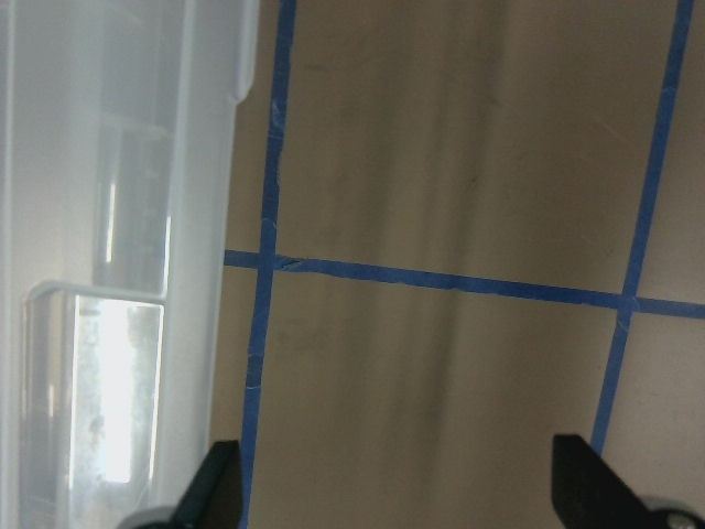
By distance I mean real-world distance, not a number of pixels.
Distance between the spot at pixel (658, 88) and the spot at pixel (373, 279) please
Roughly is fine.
21 centimeters.

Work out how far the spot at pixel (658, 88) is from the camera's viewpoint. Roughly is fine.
31 centimeters.

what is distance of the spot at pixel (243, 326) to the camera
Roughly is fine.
33 centimeters.

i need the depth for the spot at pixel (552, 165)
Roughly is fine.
32 centimeters.

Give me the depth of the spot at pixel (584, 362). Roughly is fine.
34 centimeters.

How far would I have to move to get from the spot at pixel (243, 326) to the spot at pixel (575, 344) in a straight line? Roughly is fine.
22 centimeters.

